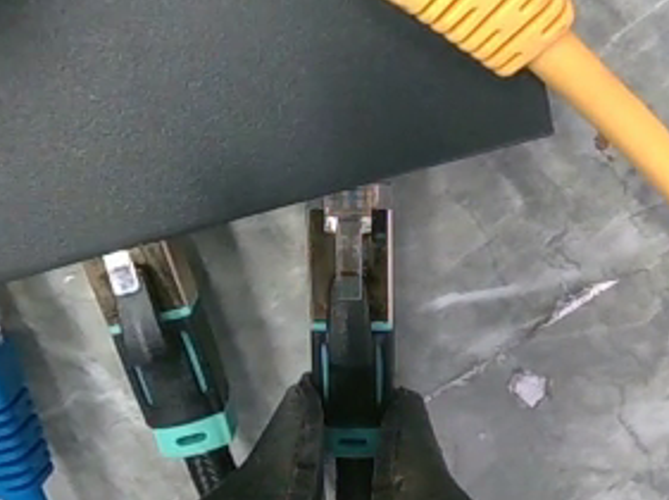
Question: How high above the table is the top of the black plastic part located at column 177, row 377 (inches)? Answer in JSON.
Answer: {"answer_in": 0.7}

